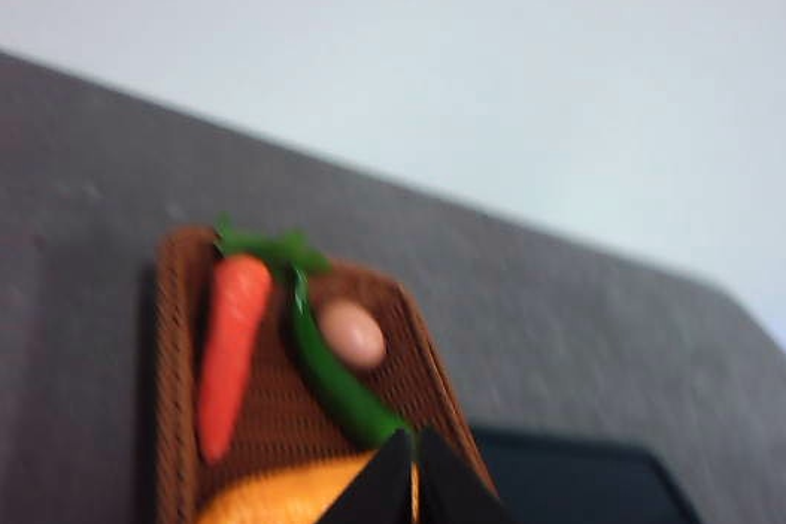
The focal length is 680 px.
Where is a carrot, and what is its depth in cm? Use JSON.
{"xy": [228, 350], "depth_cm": 41.9}
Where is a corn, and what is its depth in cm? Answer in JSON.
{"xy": [278, 511], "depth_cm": 33.8}
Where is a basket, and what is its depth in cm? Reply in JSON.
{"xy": [182, 418], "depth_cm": 34.3}
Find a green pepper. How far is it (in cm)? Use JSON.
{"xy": [333, 373], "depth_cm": 46.7}
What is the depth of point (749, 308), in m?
1.307
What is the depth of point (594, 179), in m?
0.982
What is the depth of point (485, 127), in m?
0.869
